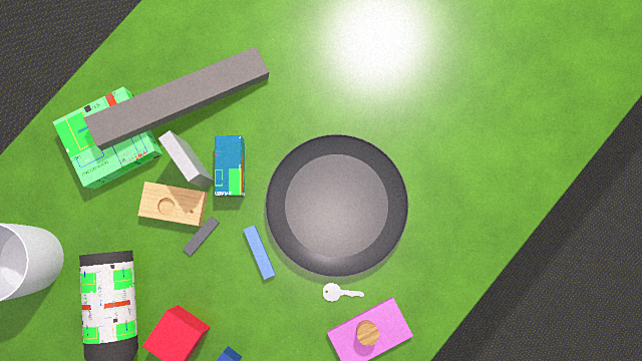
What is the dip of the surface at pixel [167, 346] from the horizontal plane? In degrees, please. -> 0 degrees
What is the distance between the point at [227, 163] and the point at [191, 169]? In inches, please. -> 2.6 inches
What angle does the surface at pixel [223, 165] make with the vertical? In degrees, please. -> 90 degrees
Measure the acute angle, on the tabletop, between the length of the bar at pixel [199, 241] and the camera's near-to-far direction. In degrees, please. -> 42 degrees
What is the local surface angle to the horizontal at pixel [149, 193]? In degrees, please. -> 0 degrees
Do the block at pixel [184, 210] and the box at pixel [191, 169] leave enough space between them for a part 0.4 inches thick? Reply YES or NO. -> NO
